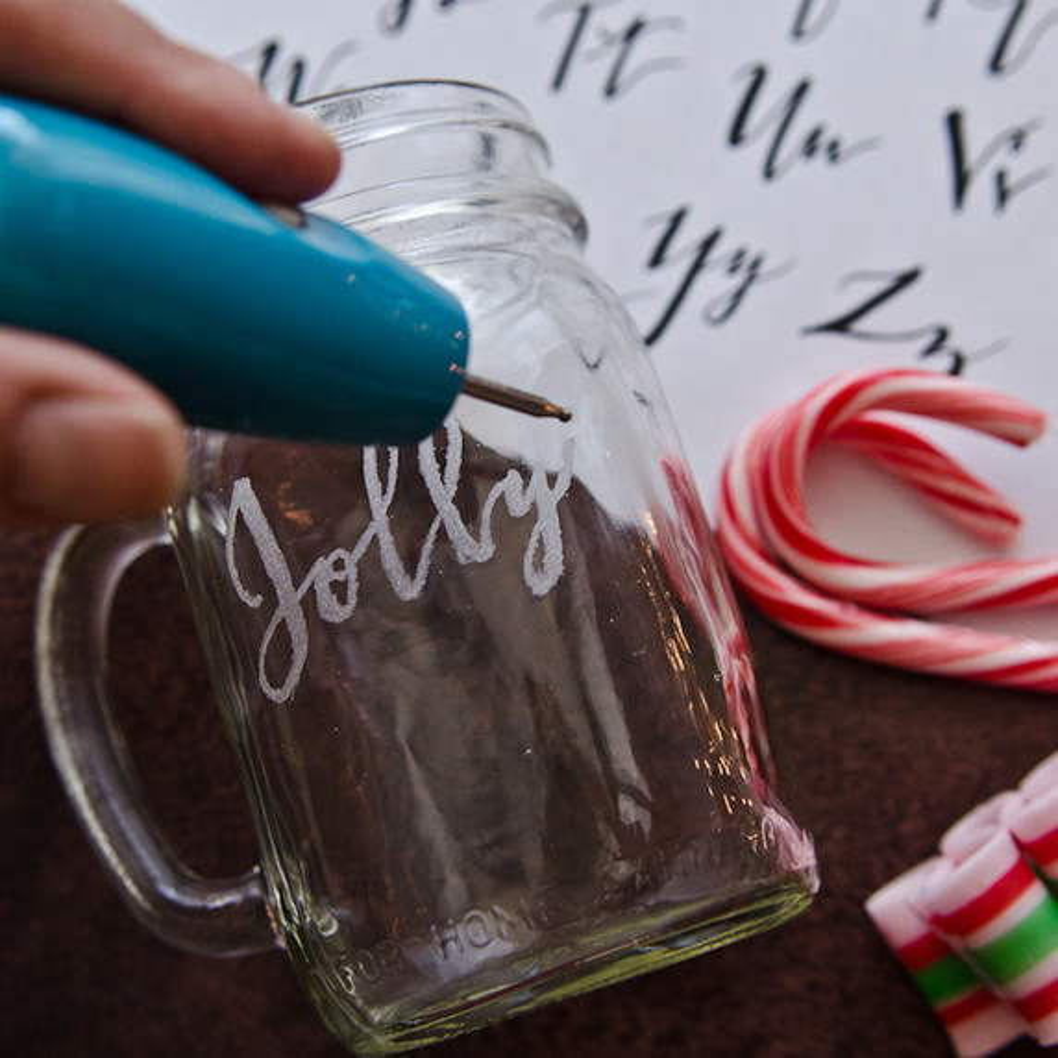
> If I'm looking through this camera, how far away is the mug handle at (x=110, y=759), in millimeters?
238
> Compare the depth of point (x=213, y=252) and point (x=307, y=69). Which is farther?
point (x=307, y=69)
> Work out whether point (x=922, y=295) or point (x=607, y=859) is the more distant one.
point (x=922, y=295)
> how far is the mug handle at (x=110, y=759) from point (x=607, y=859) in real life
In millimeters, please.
81
